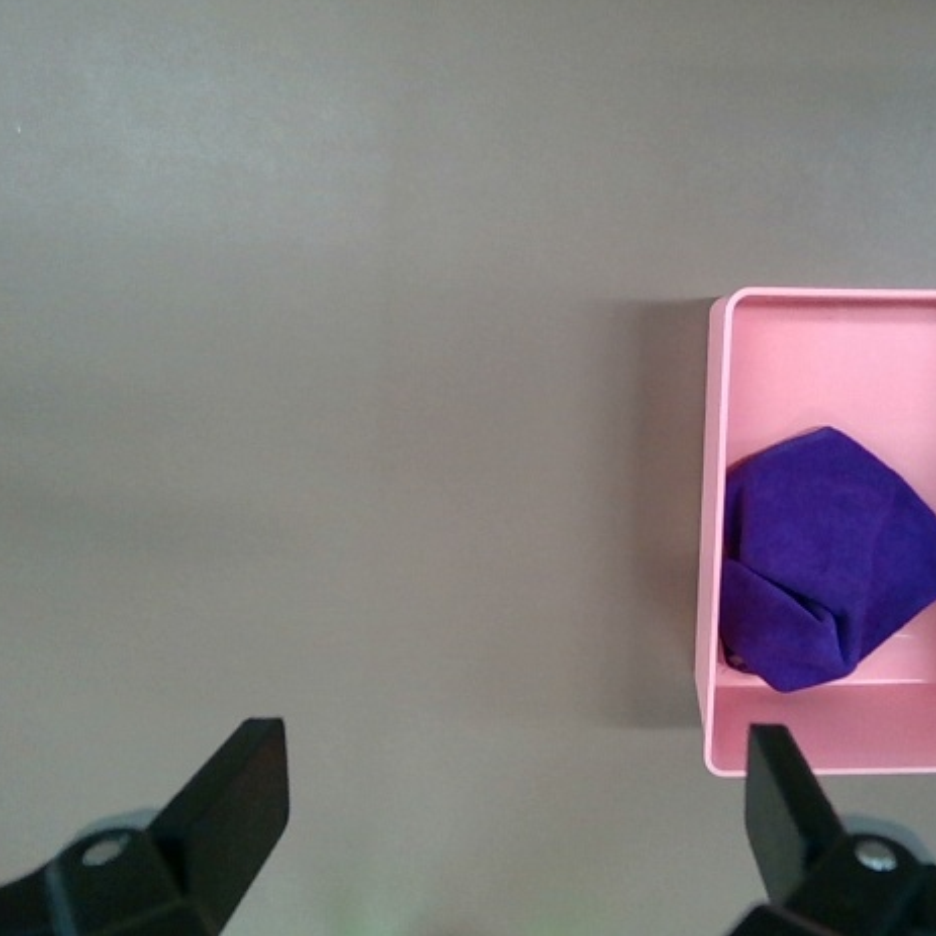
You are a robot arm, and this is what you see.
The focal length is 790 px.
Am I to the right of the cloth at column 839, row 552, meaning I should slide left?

no

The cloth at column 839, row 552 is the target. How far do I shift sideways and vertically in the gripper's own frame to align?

right: 201 mm, then down: 54 mm

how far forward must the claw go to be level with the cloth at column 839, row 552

386 mm

